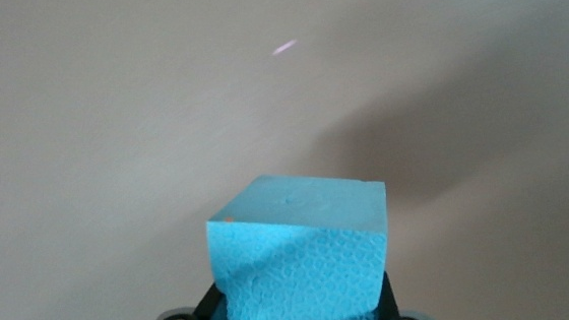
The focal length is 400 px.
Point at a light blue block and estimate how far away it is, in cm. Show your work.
Position in the image: (297, 245)
Endpoints: (215, 277), (380, 288)
Size in the image = √((380 − 215)² + (288 − 277)²) = 165 px
True size ≈ 5.5 cm
Distance from the camera = focal length × true size ÷ size in the image = 400 × 5.5 ÷ 165 = 13.3 cm
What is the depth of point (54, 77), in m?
0.273
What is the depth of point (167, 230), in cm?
29.2
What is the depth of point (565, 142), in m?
0.276
